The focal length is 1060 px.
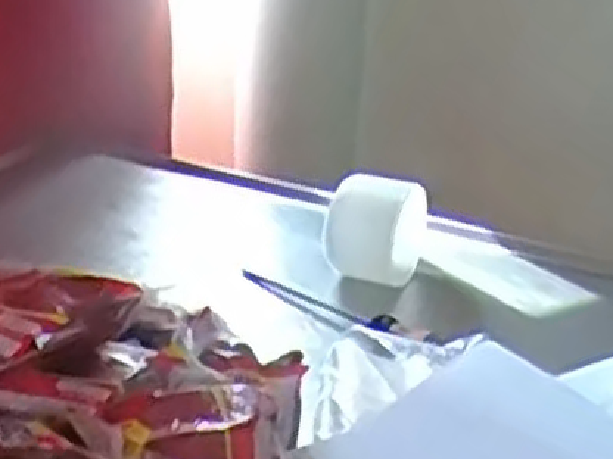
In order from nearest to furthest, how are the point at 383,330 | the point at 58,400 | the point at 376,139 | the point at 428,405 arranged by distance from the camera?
the point at 58,400, the point at 428,405, the point at 383,330, the point at 376,139

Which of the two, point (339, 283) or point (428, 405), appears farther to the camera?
point (339, 283)

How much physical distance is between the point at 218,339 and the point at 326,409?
0.136 metres

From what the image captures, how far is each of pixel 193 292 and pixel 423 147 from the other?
0.590 metres

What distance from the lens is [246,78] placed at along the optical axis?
1.500 metres

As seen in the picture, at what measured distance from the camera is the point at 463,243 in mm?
1213

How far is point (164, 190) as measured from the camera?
1285 millimetres

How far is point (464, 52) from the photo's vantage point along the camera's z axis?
140.0 cm

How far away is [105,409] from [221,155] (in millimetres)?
986

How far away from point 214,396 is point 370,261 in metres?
0.514

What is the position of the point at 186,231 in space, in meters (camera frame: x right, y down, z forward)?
(-0.139, 0.003, 1.238)

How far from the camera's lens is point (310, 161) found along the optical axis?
172.7 cm

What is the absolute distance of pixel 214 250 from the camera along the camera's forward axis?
1.192 meters

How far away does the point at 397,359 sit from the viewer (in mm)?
926

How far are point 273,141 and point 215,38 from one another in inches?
10.00

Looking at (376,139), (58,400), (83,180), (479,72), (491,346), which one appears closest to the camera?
(58,400)

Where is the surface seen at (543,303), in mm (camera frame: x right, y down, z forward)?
(254, 80, 1123)

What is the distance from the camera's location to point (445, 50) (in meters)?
1.406

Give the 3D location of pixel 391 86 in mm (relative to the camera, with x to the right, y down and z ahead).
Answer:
(124, -210, 1538)

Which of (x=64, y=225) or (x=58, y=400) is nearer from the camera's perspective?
(x=58, y=400)

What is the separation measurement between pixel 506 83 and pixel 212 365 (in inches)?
29.49

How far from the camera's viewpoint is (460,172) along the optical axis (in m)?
1.652

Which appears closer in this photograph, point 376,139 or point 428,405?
point 428,405
